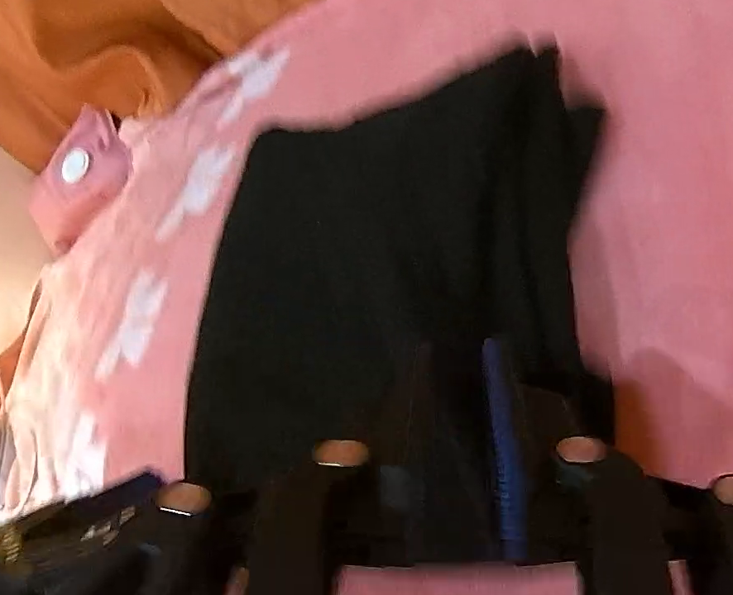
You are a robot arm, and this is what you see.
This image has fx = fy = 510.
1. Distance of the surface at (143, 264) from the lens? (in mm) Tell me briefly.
503 millimeters or so.
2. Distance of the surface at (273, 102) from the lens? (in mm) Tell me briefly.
490 millimeters or so.
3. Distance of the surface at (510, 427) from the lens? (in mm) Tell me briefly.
89 millimeters or so.
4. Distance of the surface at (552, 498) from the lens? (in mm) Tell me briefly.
75 millimeters or so.
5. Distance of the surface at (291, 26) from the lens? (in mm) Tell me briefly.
523 millimeters or so.
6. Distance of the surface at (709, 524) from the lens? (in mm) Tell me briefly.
61 millimeters or so.
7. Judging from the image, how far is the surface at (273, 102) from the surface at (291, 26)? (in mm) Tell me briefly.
117 millimeters or so.
